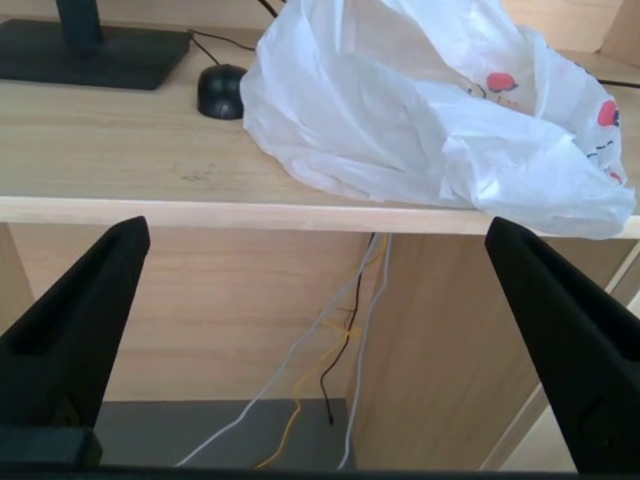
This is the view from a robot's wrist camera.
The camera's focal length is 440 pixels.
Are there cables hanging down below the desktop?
Yes, there are.
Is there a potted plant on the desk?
No, there is no potted plant on the desk.
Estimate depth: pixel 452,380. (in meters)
0.583 m
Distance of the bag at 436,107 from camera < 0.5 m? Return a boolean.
true
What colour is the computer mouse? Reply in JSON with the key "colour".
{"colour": "black"}
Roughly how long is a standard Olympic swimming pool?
50 metres
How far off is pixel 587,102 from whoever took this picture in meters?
0.362 m
